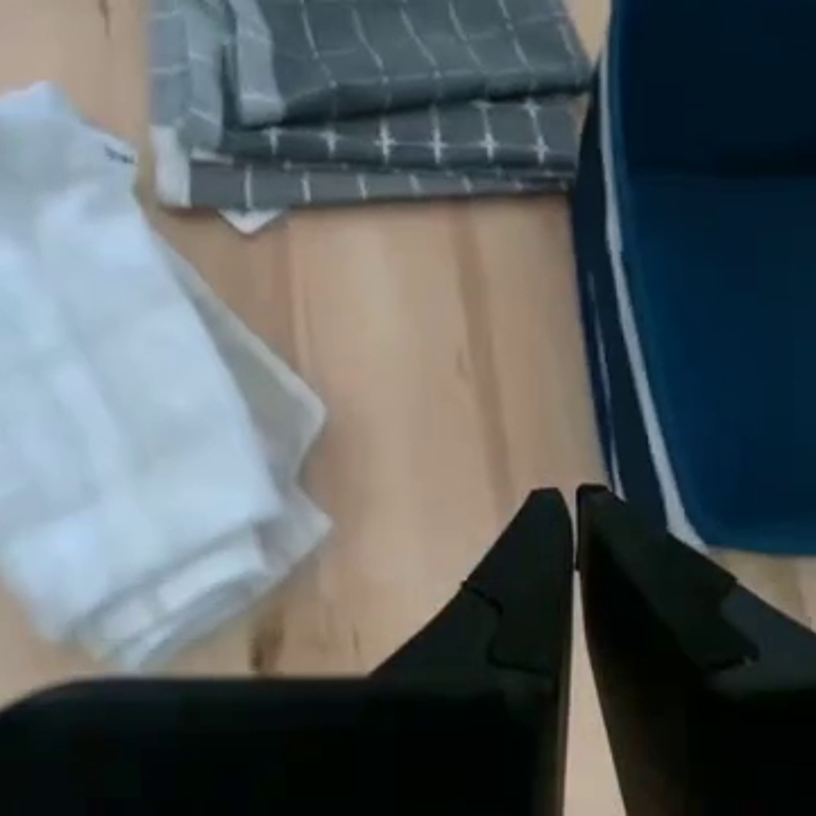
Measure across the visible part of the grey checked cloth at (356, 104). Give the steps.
Actual size ≈ 25.1 cm
Opposite edges: (153, 104), (572, 104)
Apparent size = 572 - 153 = 419 px
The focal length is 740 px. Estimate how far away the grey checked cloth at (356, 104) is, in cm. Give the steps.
Distance = focal length · actual size / apparent size = 740 · 25.1 / 419 = 44.3 cm
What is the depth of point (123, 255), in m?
0.357
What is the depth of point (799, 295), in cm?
48.6
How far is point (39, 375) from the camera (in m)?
0.326
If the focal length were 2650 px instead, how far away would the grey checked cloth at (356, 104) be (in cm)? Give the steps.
Distance = focal length · actual size / apparent size = 2650 · 25.1 / 419 = 158.7 cm
